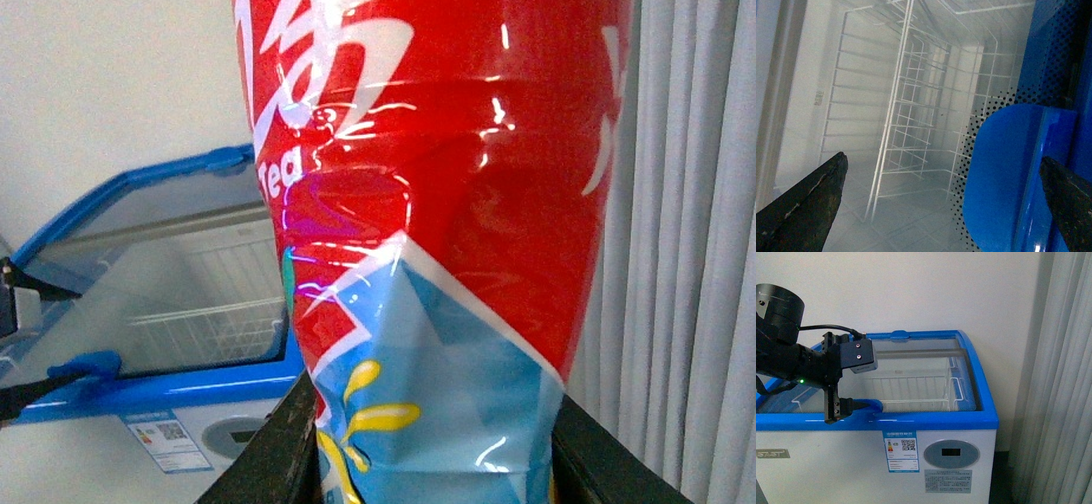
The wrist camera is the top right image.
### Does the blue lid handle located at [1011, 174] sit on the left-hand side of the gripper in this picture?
No.

